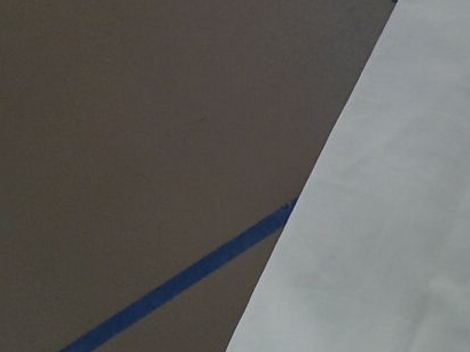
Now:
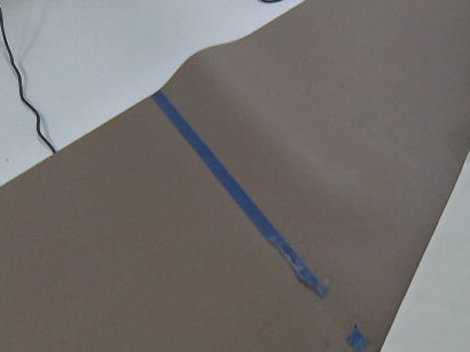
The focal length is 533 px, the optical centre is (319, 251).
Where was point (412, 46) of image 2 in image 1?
out of view
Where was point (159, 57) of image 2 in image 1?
out of view
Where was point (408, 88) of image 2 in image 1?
out of view
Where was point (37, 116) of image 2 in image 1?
out of view
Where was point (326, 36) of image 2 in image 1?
out of view
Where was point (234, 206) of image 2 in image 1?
out of view
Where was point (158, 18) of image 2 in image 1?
out of view
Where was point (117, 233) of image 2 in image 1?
out of view
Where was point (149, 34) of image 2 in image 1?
out of view
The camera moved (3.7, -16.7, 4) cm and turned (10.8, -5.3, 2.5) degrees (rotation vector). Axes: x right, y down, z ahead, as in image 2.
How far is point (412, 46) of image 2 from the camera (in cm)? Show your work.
Match in image 1: out of view, so can't triangulate
Estimated depth ≈ 44.3 cm
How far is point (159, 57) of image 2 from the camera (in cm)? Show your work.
Match in image 1: out of view, so can't triangulate
Estimated depth ≈ 67.5 cm
